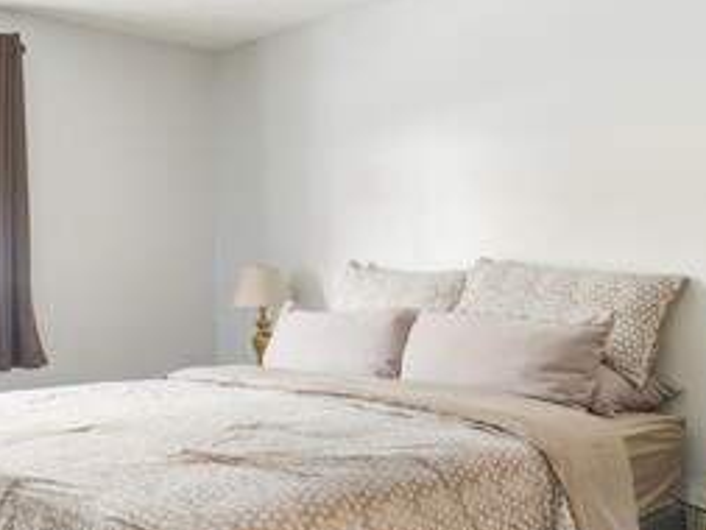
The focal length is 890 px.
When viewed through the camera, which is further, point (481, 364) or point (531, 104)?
point (531, 104)

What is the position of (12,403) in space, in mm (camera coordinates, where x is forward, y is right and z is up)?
(2817, -1110, -451)

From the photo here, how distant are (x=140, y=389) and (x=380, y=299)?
1.11 metres

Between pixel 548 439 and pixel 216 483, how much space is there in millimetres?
933

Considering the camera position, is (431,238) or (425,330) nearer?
(425,330)

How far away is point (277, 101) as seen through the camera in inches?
186

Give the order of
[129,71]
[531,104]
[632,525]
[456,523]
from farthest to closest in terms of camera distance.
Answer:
[129,71] → [531,104] → [632,525] → [456,523]

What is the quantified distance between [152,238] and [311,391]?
2.10 metres

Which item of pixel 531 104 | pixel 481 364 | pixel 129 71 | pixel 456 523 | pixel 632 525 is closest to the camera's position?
pixel 456 523

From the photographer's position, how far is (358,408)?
8.99ft

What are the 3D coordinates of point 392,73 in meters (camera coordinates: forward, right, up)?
(4.13, 0.17, 0.86)

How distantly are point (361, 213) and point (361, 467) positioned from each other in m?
2.40

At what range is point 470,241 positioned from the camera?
378 centimetres

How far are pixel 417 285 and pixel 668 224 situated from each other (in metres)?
1.01

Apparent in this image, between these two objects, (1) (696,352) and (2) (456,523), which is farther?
(1) (696,352)

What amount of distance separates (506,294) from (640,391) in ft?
2.01

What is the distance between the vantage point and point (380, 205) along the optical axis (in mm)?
4180

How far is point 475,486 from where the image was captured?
82.0 inches

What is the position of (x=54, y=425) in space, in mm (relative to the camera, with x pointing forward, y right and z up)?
(2451, -846, -455)

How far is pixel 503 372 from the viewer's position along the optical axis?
292 centimetres

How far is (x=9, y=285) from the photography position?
4032 mm

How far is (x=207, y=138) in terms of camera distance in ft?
16.6

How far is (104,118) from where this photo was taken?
15.0 ft
